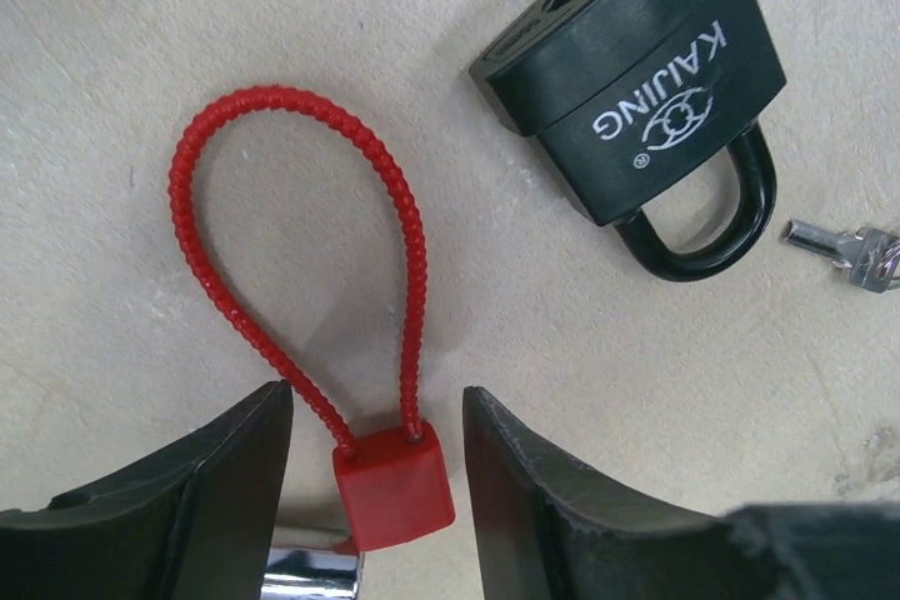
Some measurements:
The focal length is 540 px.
### find the forward offset of the black padlock from the fingertips along the approach axis
I need it in centimeters.
2.7

### Please report the left/right offset of the black padlock from the gripper. I need it in centimeters.
5.5 right

